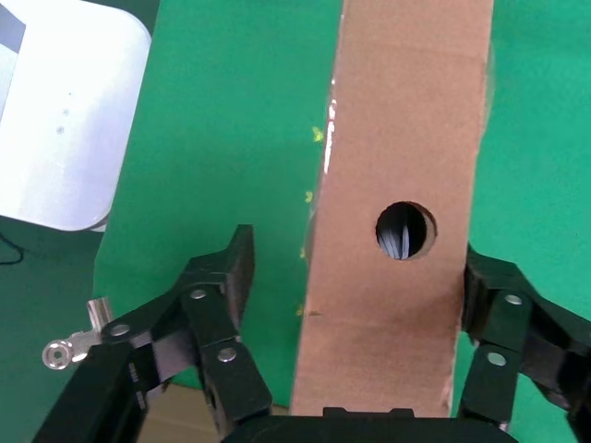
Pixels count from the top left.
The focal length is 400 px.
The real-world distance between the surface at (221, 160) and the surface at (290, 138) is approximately 0.065m.
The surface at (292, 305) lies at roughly 0.351m from the camera.
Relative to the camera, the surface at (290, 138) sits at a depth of 0.358m.
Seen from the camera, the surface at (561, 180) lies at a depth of 0.321m.
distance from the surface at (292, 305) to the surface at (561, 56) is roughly 0.314m
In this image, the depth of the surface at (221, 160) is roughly 0.368m.
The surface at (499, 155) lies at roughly 0.331m from the camera.
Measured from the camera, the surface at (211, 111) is 0.372m away.
